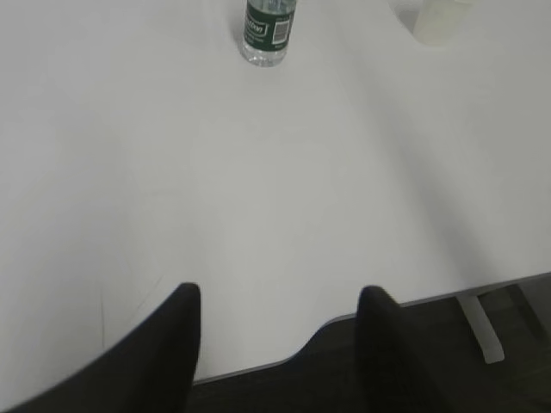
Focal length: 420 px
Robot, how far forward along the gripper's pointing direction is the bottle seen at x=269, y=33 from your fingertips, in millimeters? Roughly 411 mm.
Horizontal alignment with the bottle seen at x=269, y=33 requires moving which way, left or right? Left.
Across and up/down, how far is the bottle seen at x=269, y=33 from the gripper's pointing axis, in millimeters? 13 mm to the left, 68 mm up.
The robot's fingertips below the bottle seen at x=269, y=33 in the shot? Yes.
